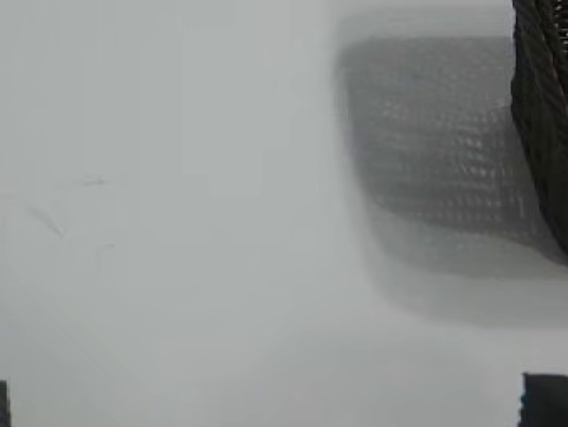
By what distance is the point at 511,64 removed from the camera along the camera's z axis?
21.41 inches

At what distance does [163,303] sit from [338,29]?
23.2cm

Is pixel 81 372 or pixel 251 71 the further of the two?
pixel 251 71

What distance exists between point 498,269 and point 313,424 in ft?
0.427

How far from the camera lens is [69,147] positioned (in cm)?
47.7

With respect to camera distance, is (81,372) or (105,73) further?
(105,73)

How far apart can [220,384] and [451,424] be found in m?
0.104

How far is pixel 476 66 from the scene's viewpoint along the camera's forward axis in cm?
54.1

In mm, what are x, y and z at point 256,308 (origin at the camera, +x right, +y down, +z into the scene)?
(-13, 46, 417)

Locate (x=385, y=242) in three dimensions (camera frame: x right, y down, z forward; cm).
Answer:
(5.2, 1.5, 44.8)

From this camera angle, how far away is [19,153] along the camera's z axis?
47.2cm

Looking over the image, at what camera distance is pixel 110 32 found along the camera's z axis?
0.539 m

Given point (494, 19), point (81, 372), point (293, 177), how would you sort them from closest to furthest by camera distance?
point (81, 372), point (293, 177), point (494, 19)

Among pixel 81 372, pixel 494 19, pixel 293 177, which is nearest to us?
pixel 81 372

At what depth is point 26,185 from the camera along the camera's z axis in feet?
1.500

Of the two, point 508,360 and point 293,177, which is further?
point 293,177

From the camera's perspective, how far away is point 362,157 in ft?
1.593

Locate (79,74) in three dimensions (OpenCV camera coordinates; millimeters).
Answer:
(-121, -82, 514)

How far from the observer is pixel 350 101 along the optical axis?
51.4 cm

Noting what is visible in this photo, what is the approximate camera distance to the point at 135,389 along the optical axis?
0.386 m

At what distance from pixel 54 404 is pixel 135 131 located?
0.170 metres

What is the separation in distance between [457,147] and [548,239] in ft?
0.248

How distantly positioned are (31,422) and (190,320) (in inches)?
3.35
